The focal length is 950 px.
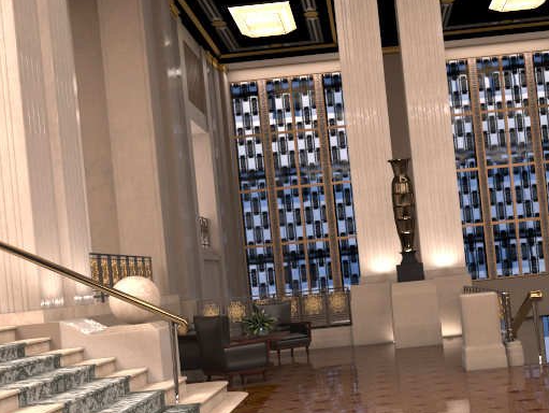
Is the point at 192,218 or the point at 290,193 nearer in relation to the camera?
the point at 192,218

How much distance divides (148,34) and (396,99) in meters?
8.24

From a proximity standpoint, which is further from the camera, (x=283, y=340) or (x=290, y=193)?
(x=290, y=193)

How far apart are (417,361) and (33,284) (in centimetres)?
471

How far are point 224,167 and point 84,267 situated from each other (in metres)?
11.4

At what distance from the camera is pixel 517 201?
882 inches

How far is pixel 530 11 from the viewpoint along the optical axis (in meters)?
20.8

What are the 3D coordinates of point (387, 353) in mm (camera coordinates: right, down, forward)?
(1572, 2045, 13036)

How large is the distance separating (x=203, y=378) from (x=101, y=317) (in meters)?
1.61

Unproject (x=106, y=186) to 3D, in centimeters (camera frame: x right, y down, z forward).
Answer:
(-274, -32, 1590)

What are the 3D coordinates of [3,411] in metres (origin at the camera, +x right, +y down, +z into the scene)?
(-1.80, 1.37, 6.40)

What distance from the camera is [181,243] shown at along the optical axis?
15.7 meters

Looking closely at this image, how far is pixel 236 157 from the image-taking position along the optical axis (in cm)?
2319

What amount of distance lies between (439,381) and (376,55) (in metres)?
7.60

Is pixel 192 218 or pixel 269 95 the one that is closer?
pixel 192 218

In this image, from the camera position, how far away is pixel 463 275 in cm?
1492

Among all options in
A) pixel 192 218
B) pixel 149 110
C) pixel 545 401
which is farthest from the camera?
pixel 192 218

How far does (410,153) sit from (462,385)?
7354 millimetres

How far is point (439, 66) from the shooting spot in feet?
50.7

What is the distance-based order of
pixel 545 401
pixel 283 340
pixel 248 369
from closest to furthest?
pixel 545 401
pixel 248 369
pixel 283 340

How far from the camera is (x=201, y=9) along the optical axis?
61.2ft

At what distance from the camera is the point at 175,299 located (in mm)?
15261

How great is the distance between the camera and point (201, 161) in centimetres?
2062
